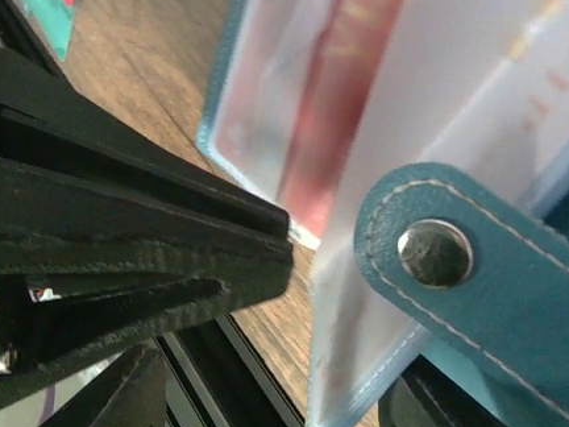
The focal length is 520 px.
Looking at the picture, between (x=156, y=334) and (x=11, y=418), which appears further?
(x=11, y=418)

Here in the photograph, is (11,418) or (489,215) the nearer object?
(489,215)

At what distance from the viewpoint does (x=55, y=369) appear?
114 mm

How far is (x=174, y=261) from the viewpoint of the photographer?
0.10 metres

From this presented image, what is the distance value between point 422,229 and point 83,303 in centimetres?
8.7

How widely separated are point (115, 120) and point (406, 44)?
6.8 centimetres

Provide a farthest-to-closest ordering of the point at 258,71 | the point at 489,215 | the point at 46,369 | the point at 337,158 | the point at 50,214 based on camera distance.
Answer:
the point at 258,71 → the point at 337,158 → the point at 46,369 → the point at 50,214 → the point at 489,215

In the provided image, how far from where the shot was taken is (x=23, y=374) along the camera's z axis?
0.11 m

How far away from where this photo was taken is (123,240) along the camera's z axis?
93 mm

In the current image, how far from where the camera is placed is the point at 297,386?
188mm

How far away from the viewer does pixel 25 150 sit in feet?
0.33

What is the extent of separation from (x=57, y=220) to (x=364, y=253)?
0.05 m

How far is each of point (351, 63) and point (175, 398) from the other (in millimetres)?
189

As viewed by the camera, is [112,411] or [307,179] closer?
[112,411]

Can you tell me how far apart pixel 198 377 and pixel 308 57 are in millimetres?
155

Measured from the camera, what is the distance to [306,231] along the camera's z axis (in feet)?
0.53

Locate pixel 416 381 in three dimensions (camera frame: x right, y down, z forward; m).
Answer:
(0.020, 0.026, 0.080)

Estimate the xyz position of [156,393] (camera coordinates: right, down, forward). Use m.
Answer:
(-0.024, 0.034, 0.097)

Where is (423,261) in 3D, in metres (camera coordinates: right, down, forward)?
(0.018, 0.006, 0.069)

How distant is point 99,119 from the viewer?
0.11 m

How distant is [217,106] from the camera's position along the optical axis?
185 millimetres

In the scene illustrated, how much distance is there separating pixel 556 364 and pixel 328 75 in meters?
0.09

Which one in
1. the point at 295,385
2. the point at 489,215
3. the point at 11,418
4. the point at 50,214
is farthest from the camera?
the point at 11,418
